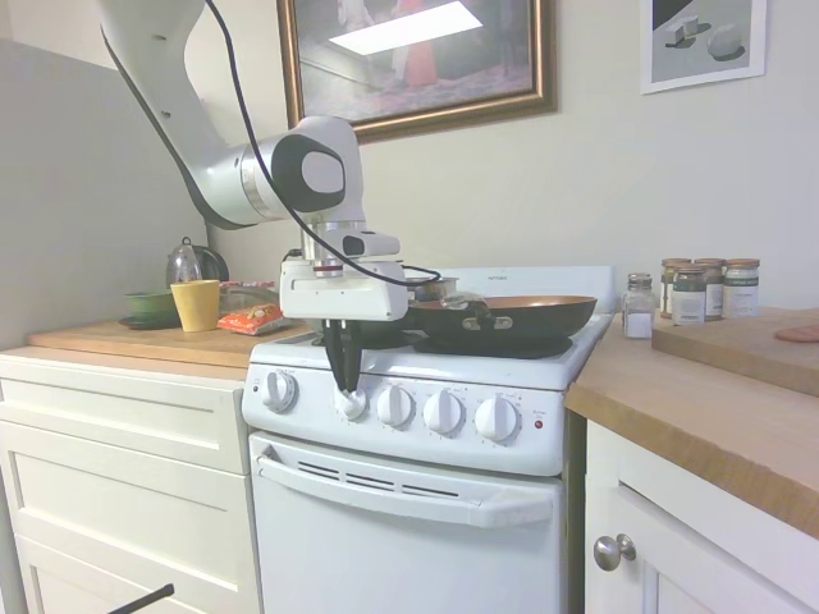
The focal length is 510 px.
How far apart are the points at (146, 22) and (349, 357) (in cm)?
41.6
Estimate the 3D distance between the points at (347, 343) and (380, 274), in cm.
11.6
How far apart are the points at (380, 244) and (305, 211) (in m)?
0.098
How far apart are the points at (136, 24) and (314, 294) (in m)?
0.348
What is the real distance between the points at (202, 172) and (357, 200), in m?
0.183
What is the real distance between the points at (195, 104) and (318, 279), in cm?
24.8
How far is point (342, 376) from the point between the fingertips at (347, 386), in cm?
2.1
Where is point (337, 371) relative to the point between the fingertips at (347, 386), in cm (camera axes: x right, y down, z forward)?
-1.3, -2.2, -0.8
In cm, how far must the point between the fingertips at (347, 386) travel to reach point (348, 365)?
3.8
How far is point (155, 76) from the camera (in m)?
0.505
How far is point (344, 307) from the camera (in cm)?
65.0
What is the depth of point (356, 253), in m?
0.610
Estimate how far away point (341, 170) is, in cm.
59.2
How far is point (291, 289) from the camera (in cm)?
70.2
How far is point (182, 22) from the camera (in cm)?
45.5
